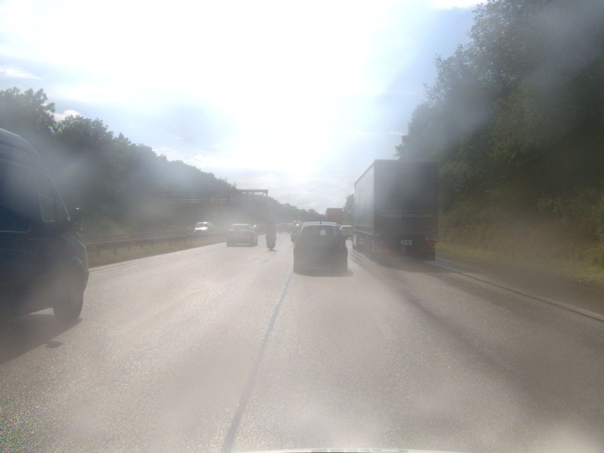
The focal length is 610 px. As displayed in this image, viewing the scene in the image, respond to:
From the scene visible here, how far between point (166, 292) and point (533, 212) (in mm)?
29786

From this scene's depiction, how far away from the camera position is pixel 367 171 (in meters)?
28.0

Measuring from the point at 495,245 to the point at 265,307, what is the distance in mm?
28482

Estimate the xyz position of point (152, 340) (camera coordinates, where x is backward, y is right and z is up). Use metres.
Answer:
(-8.02, -1.94, -1.41)

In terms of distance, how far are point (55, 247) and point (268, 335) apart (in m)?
3.25

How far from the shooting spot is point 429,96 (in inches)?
2299

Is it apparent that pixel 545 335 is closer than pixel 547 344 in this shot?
No

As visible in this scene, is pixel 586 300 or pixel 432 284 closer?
pixel 586 300

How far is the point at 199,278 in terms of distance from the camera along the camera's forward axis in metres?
17.3

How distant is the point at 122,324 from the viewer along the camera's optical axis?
935 centimetres

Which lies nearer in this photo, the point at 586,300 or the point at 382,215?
the point at 586,300

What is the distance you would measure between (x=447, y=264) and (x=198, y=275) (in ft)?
34.2

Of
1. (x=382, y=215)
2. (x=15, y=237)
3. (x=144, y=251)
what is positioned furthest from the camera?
(x=144, y=251)

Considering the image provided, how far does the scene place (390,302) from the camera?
11780mm

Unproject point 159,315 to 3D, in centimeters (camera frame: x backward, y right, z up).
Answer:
(-1035, -239, -142)

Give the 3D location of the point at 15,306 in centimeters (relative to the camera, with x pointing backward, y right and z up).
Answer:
(-757, -348, -93)

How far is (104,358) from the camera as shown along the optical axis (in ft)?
23.6

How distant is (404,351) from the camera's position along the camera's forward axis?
751cm

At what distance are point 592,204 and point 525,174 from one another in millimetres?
19316

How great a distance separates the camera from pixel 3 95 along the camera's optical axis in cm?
7553

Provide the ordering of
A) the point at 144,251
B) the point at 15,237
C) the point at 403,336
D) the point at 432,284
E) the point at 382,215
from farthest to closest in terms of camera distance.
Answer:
the point at 144,251 > the point at 382,215 > the point at 432,284 > the point at 403,336 > the point at 15,237

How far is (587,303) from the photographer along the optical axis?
12.3m

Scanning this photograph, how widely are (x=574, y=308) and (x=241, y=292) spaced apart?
6972mm
